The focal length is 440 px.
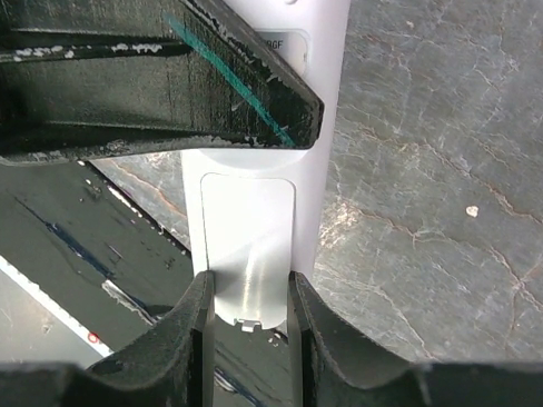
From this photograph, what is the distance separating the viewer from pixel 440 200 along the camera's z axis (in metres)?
0.26

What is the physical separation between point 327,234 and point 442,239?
0.07 m

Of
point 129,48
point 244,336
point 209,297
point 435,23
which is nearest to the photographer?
point 129,48

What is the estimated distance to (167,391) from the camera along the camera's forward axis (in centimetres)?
5.7

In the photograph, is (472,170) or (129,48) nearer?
(129,48)

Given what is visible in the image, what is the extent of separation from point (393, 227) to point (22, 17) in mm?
229

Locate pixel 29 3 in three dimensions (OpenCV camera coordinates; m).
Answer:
(-0.050, -0.041, 0.089)

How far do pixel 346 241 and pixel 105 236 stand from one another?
0.571 feet

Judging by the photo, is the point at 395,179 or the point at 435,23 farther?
the point at 395,179

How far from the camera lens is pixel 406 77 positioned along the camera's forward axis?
0.25 m

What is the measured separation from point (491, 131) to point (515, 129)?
1.2 centimetres

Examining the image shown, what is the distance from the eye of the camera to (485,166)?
0.25 metres

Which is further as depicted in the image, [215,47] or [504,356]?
[504,356]

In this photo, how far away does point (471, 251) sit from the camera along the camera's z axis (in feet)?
0.88

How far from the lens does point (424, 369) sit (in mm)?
37

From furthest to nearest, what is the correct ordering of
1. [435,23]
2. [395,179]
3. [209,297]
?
[395,179]
[435,23]
[209,297]

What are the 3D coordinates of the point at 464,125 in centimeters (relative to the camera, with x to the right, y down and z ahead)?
(10.8, -4.4, 24.8)

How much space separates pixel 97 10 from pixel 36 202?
271 mm

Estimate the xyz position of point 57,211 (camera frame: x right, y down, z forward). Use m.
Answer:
(-0.159, 0.006, 0.317)

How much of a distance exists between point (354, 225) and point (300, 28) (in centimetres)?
19.2

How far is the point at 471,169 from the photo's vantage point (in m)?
0.25

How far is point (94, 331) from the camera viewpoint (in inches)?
13.47

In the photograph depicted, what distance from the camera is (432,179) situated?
10.24 inches
